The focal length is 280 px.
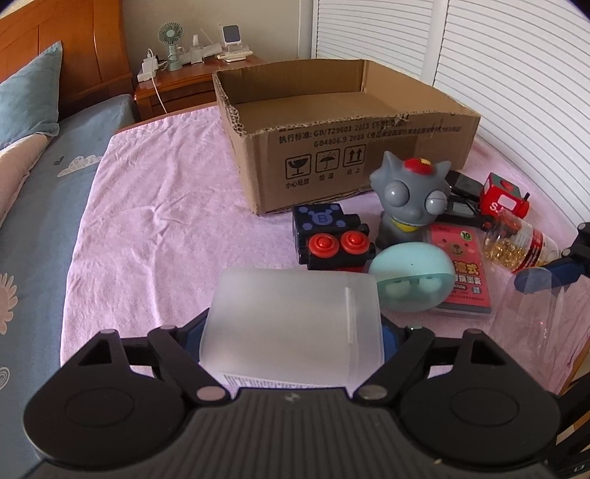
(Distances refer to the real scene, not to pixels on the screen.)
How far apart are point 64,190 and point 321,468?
60.4 centimetres

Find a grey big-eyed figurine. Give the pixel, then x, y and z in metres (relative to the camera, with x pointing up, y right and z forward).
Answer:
(410, 199), at (0.031, 0.076, 0.165)

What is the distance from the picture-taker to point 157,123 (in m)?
0.354

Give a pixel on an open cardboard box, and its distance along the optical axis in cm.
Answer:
[347, 140], 19.1 cm

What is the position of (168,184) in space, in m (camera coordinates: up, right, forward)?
(0.064, -0.126, 0.255)

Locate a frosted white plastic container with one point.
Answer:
(292, 324)

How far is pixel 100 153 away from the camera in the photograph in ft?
1.593

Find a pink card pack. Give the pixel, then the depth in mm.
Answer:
[461,268], 178 mm

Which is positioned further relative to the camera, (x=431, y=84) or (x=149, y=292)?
(x=431, y=84)

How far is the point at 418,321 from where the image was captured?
0.164m

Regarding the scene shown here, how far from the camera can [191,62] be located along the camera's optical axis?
0.852 meters

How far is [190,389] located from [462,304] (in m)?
0.174

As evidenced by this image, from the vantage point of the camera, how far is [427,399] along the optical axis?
5.2 centimetres

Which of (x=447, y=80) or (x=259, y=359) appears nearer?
(x=259, y=359)

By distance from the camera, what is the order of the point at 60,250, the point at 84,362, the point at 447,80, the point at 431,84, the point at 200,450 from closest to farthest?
1. the point at 200,450
2. the point at 84,362
3. the point at 60,250
4. the point at 447,80
5. the point at 431,84

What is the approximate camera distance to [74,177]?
0.428 meters

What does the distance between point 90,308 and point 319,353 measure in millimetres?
178

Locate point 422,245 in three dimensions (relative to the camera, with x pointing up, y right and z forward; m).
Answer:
(0.001, 0.086, 0.169)

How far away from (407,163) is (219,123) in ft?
0.892

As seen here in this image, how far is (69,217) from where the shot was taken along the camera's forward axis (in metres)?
0.352

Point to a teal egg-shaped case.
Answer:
(412, 280)

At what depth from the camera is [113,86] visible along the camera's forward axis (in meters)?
0.723
